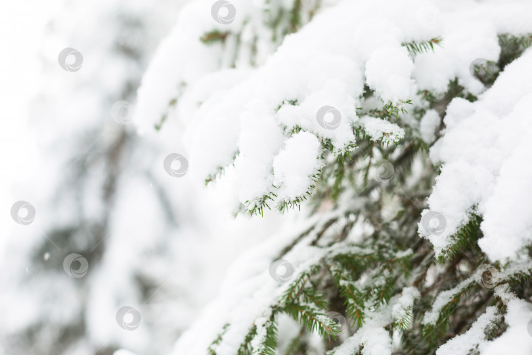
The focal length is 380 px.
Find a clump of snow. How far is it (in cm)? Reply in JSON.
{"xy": [297, 165], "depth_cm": 53.2}
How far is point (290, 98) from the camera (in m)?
0.624
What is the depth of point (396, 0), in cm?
70.5
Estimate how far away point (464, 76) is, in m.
0.735
